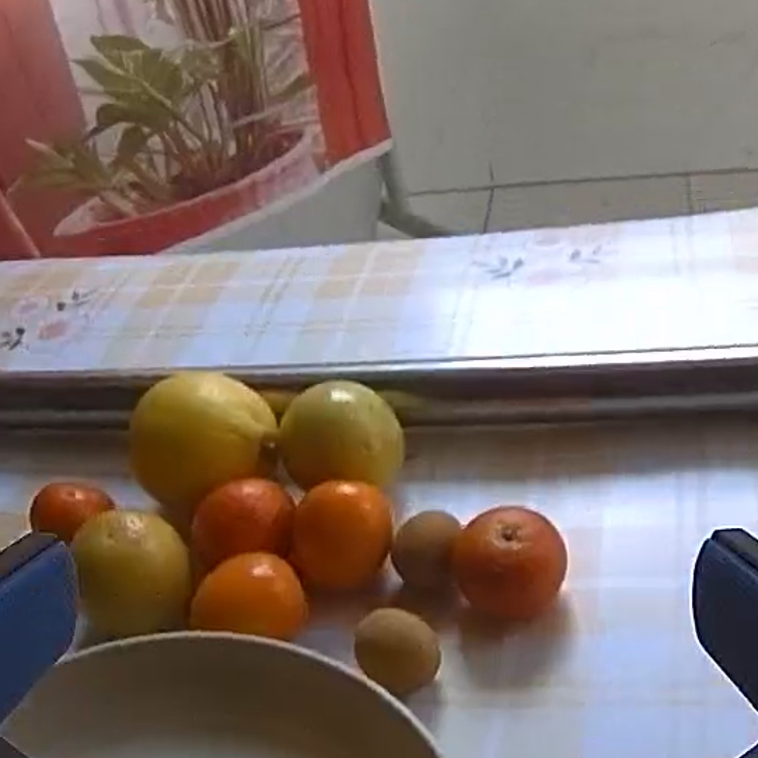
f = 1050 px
From the camera's view, does the cream plate near (227, 732) sit to the right or to the left of the fruit near (507, 561)? Return JSON.
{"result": "left"}
Considering only width, is the fruit near (507, 561) narrow enough to pass between fingers opened to 0.6 inches? Return JSON.
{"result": false}
When the fruit near (507, 561) is moved to the cream plate near (227, 732), is the motion up or down in the image? Return JSON.
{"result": "down"}
